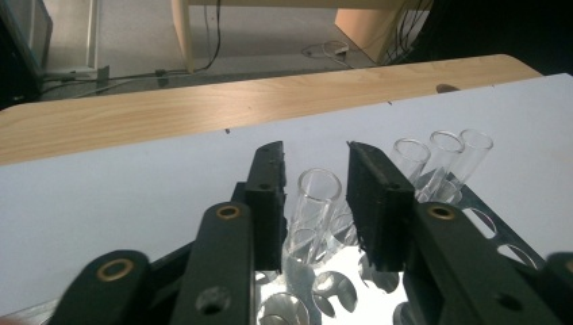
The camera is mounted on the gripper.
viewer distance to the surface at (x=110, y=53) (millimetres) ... 1549
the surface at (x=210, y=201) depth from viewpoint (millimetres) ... 226
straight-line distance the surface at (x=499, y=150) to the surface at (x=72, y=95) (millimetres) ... 1550
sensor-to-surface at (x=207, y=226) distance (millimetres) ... 67
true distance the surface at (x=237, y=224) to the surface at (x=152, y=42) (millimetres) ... 1924
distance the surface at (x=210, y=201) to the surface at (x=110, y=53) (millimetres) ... 1701
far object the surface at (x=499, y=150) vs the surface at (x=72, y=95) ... surface at (x=72, y=95)
